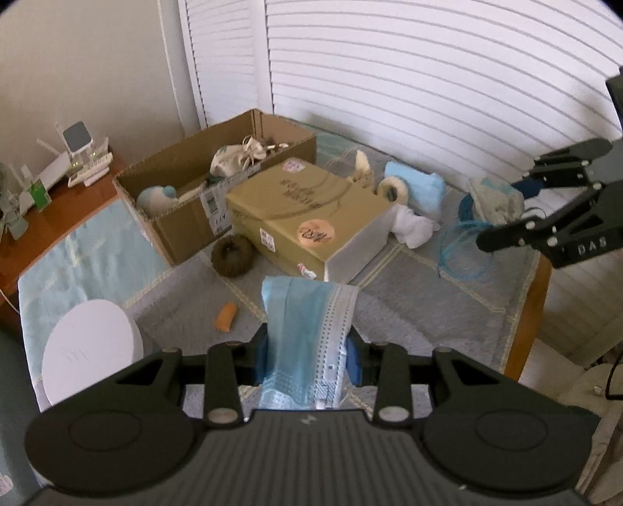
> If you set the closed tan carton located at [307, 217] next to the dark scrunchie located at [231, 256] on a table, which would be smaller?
dark scrunchie
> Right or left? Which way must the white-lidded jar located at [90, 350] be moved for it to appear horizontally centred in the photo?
right
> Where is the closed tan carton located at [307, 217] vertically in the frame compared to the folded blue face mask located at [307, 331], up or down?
up
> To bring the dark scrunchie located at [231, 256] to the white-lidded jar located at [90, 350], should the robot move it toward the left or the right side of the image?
left
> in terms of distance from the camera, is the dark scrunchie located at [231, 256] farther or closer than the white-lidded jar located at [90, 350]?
farther
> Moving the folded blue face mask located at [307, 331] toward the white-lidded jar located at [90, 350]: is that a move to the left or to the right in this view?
left
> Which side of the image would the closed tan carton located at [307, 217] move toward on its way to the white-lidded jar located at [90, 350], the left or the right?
left
